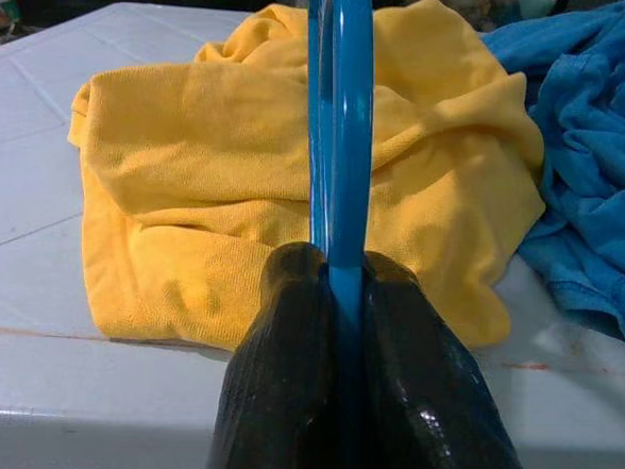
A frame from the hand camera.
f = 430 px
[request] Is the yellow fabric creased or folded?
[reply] Yes, it is.
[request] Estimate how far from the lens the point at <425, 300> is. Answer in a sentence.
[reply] The depth is 7.4cm.
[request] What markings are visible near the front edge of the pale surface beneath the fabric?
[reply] There are reddish-brown streaks near the front edge of the surface.
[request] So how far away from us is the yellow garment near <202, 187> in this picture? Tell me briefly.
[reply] Looks like 18.5cm.
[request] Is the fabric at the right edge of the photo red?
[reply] No, the fabric at the right edge is blue.
